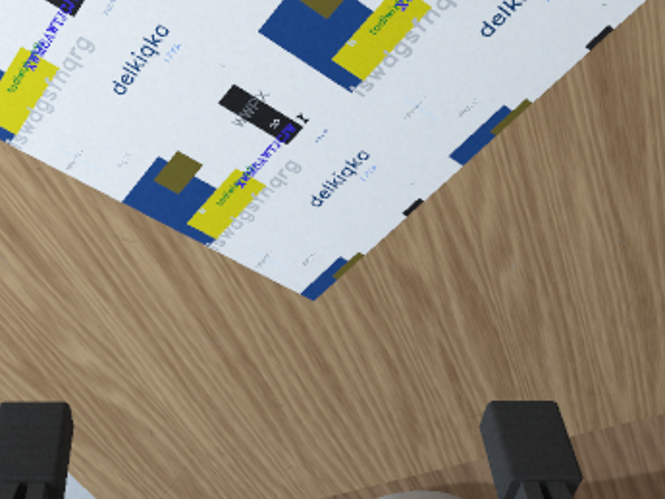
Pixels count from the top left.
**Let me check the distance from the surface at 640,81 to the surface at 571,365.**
0.171 metres

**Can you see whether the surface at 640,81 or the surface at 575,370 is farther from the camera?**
The surface at 575,370

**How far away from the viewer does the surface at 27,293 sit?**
0.404 metres

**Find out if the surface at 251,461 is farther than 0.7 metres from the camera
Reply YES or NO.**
NO

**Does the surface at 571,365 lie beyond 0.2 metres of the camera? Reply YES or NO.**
YES

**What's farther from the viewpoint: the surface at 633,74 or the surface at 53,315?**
The surface at 53,315

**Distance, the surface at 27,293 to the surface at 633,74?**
0.278 metres

